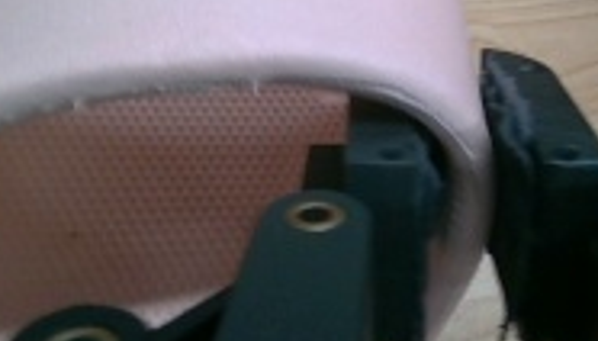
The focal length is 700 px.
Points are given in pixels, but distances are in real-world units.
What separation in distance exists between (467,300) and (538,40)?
0.070 m

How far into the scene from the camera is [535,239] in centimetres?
7.8

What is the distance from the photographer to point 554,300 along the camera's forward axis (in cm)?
8.0

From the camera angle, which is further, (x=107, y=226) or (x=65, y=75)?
(x=107, y=226)

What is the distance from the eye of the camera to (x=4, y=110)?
7.5cm

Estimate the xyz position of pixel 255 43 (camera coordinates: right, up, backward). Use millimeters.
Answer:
(-5, 14, -76)

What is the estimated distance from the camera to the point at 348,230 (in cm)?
7.0

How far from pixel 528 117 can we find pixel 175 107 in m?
0.078

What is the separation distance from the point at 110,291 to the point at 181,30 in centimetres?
6.4

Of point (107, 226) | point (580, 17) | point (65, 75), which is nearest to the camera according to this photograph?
point (65, 75)

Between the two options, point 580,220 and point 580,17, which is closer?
point 580,220

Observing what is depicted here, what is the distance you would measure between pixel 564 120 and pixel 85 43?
0.056 metres

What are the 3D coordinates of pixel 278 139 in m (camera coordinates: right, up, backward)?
(-0.004, 0.006, -0.142)

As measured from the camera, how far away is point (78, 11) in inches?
3.06

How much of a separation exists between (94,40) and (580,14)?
0.468 feet

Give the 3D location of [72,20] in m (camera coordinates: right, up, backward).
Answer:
(-0.024, 0.016, -0.077)

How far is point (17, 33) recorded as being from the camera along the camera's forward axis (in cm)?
7.7

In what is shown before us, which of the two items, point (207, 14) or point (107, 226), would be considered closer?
point (207, 14)

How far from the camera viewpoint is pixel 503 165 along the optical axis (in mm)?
87

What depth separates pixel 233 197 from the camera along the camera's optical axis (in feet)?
0.447

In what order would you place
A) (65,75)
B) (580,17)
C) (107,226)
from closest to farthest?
(65,75), (107,226), (580,17)

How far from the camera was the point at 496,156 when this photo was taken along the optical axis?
89 millimetres
